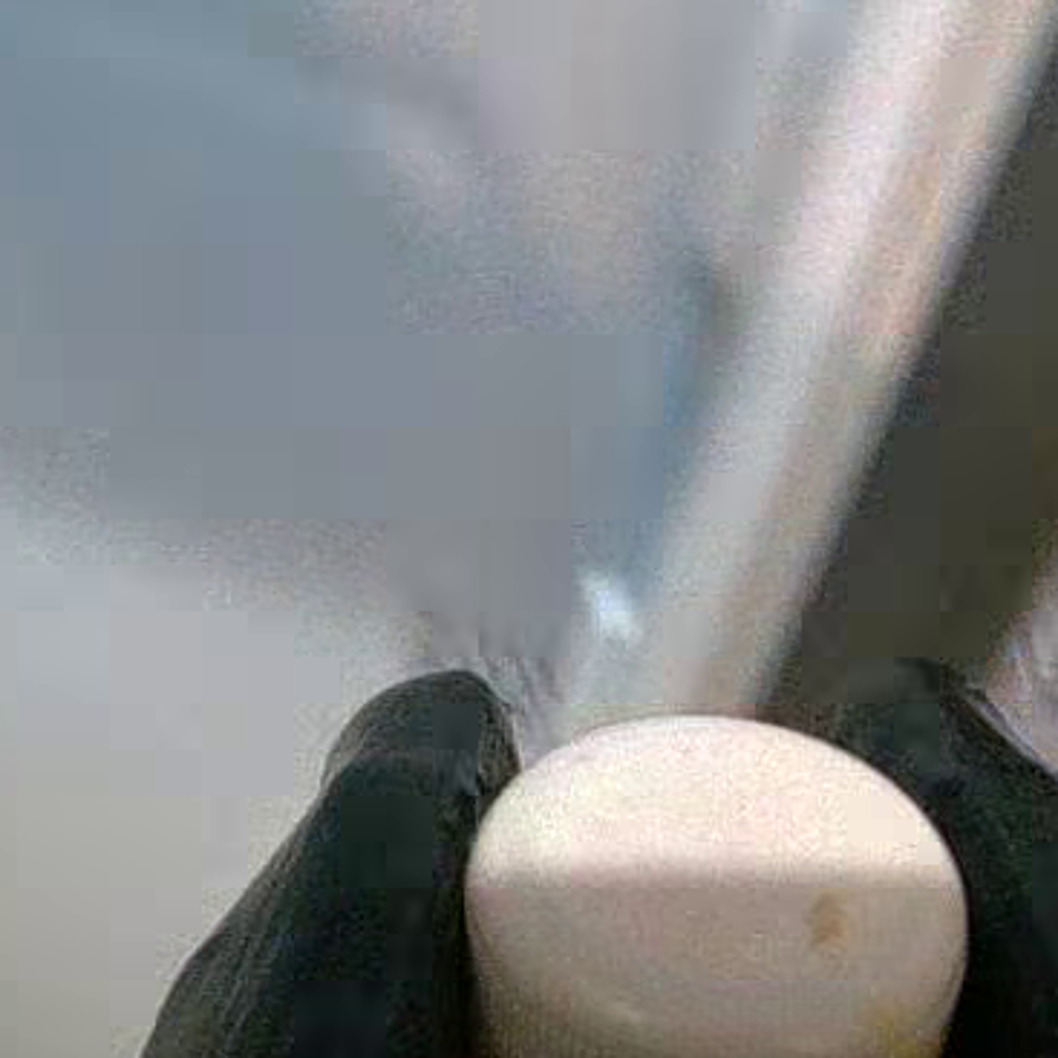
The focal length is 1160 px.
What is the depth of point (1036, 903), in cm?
6.4
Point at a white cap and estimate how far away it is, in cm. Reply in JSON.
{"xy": [722, 918], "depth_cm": 6.3}
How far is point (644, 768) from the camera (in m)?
0.072
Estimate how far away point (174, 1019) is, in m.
0.062
